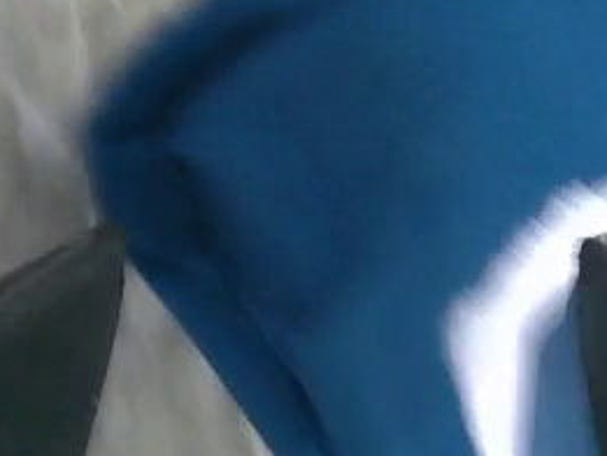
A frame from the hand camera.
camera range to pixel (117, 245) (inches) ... 5.9
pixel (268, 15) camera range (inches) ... 7.1
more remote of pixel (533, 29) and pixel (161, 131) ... pixel (533, 29)
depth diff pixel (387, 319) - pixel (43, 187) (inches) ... 1.1
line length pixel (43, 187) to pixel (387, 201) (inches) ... 2.7
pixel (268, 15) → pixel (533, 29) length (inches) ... 2.6
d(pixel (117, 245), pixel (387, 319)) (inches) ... 2.6
